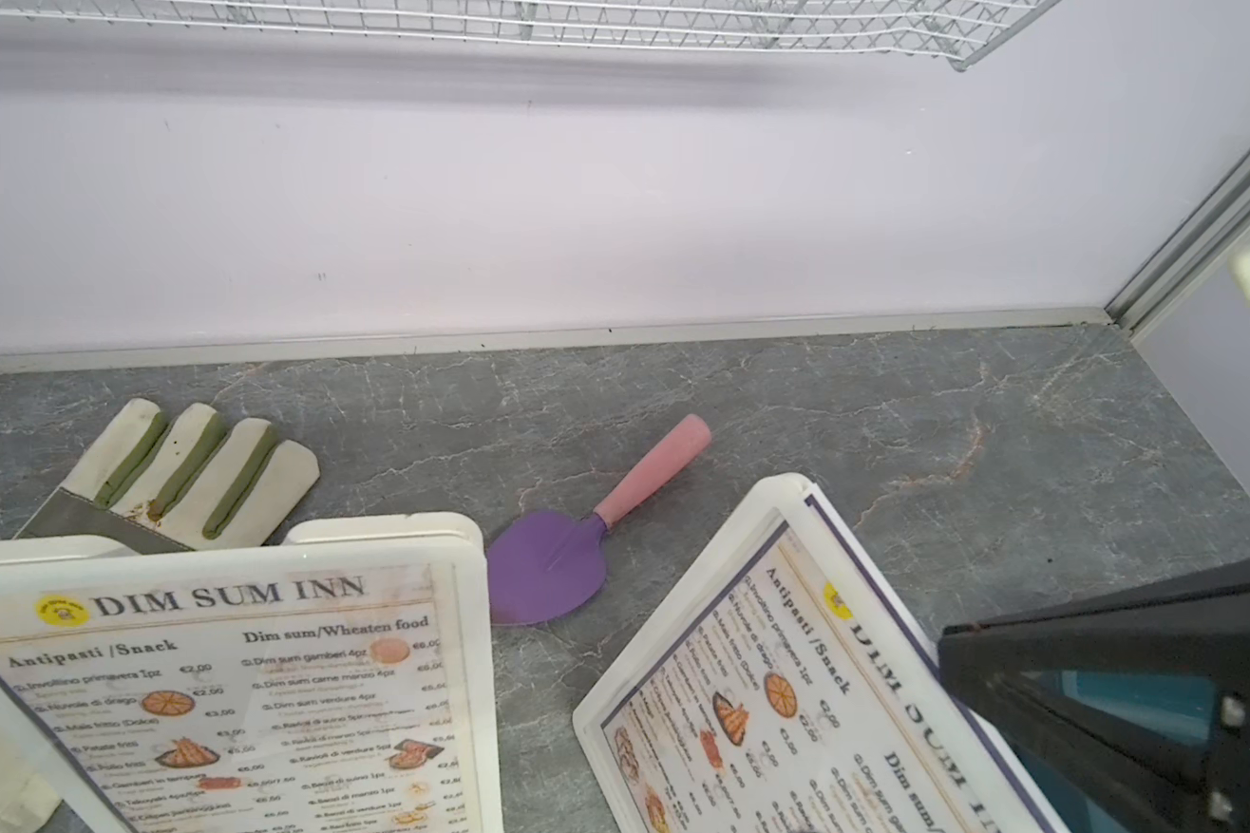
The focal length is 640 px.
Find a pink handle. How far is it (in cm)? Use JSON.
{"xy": [686, 439], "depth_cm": 46.9}
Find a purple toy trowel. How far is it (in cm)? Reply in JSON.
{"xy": [546, 565], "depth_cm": 43.7}
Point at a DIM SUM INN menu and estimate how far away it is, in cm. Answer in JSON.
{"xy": [249, 700], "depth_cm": 23.1}
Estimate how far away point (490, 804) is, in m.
0.310
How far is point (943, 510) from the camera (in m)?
0.510
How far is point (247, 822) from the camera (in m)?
0.282
